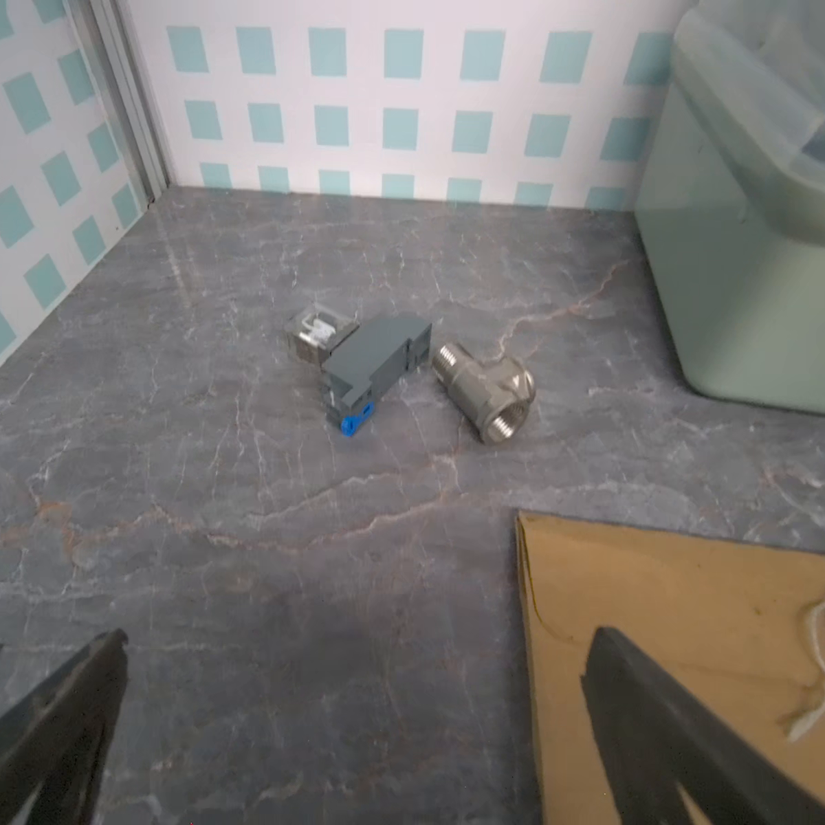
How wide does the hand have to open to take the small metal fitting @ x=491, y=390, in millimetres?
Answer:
roughly 37 mm
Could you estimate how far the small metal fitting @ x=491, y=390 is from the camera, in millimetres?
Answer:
It's roughly 220 mm from the lens.
